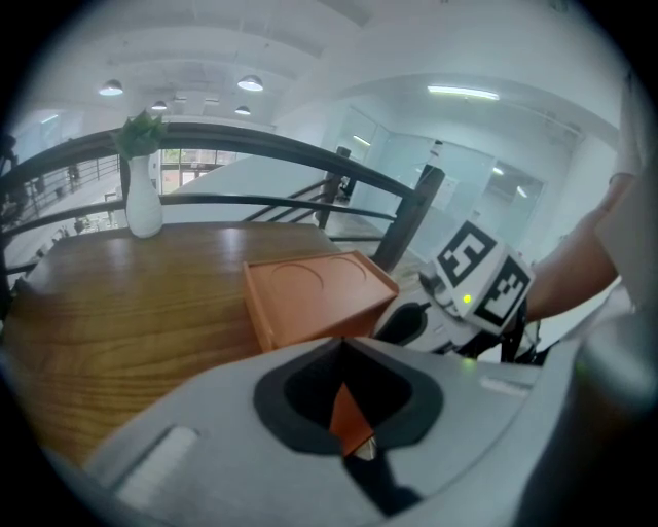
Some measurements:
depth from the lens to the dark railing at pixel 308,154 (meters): 0.51
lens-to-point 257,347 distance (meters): 0.19
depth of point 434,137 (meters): 2.56
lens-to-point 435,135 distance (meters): 2.53
